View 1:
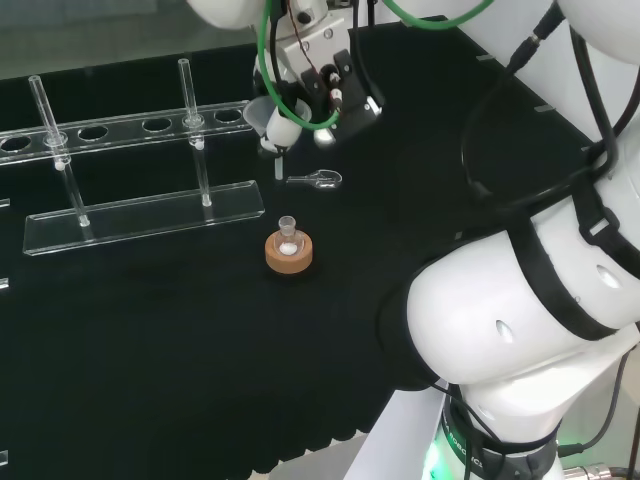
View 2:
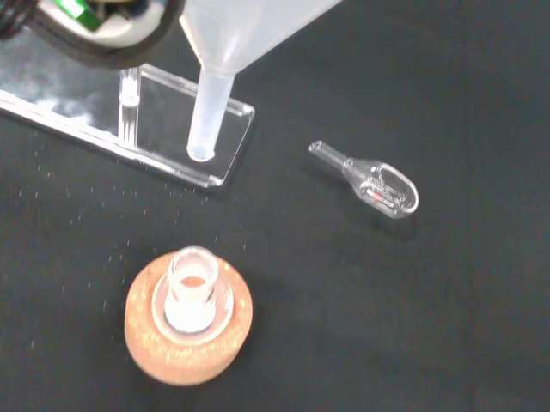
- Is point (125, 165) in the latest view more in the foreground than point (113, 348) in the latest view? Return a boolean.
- false
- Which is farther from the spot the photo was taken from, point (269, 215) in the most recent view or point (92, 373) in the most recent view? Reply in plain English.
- Point (269, 215) in the most recent view, it's more distant.
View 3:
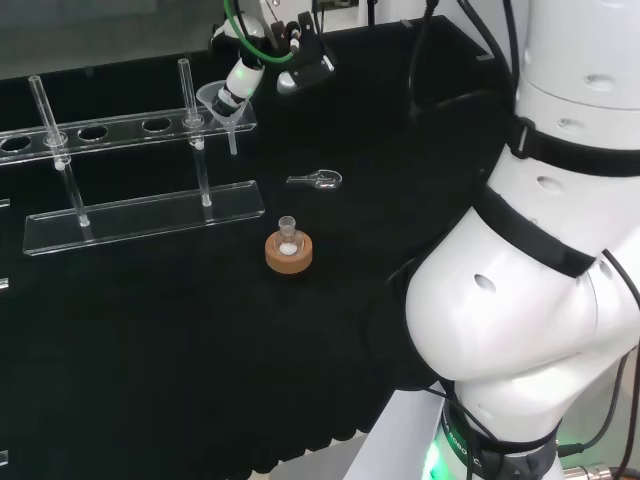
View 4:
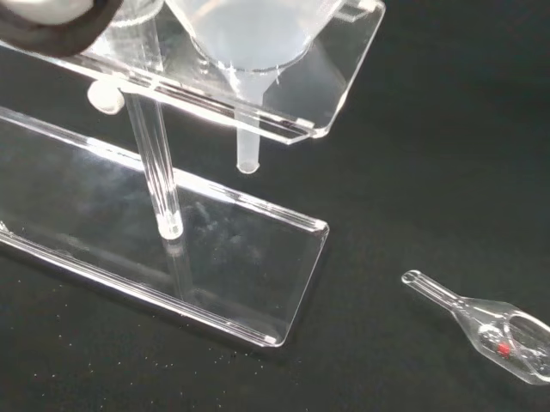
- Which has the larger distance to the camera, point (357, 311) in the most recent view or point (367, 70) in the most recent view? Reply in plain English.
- point (367, 70) in the most recent view
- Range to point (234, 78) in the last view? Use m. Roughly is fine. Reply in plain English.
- Point (234, 78) in the last view sits about 0.18 meters away.
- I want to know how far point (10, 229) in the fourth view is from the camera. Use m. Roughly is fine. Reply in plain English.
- Maybe 0.36 meters.
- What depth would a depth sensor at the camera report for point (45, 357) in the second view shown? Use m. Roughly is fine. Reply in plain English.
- It's 0.32 meters away.
